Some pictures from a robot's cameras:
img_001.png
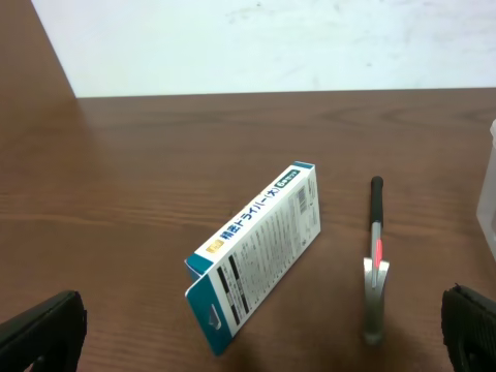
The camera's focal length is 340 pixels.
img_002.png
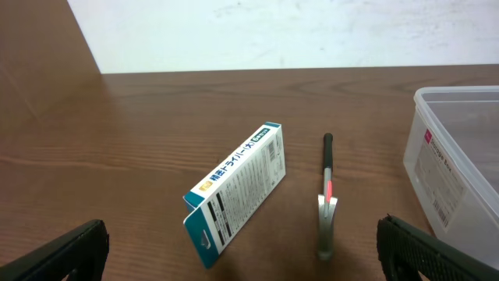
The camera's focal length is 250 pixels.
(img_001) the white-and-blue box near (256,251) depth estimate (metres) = 0.244
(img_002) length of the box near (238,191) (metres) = 0.145
